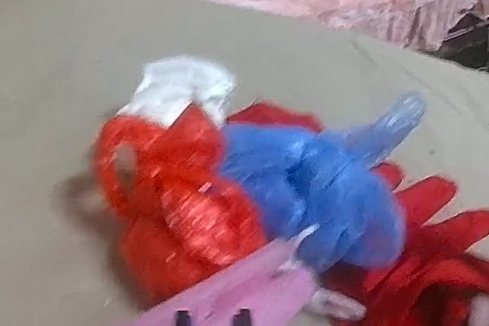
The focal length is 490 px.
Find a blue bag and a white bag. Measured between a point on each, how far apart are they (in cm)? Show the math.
Blue bag: pixel (312, 191), depth ~ 20.0 cm
White bag: pixel (178, 88), depth ~ 23.5 cm
Gap across the image ~ 7.8 cm
Depth gap = 23.5 - 20.0 = 3.5 cm
Straight-line distance = sqrt(gap across the image**2 + depth gap**2) = sqrt(7.8**2 + 3.5**2) = 8.5 cm
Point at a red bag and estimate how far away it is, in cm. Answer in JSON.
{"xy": [178, 199], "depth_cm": 17.5}
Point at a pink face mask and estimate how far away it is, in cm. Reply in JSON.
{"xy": [210, 302], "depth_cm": 14.6}
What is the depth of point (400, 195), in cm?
26.0
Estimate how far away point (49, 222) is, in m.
0.214
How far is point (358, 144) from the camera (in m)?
0.217
